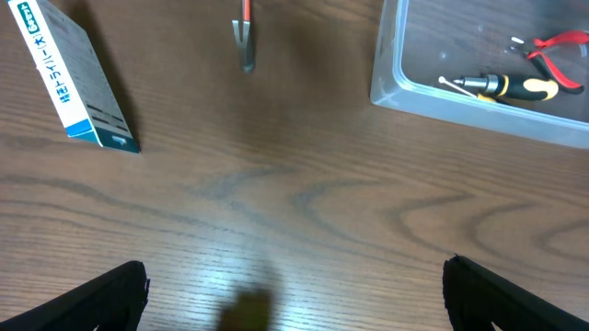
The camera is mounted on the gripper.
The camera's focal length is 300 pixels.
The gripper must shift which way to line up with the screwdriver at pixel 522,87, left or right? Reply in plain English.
Right, that's it.

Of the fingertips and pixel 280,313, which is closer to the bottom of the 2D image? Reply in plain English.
Pixel 280,313 is nearer the bottom of the 2D image than the fingertips.

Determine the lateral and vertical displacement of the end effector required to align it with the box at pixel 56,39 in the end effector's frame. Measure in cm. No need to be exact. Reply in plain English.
The gripper should go 21 centimetres to the left and 6 centimetres up.

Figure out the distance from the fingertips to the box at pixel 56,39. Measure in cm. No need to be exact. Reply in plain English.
The box at pixel 56,39 is 29 centimetres away.

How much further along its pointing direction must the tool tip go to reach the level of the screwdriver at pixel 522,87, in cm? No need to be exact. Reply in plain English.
29 centimetres more.

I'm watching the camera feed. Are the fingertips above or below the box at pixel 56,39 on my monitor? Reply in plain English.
The fingertips appear below the box at pixel 56,39 in the picture.

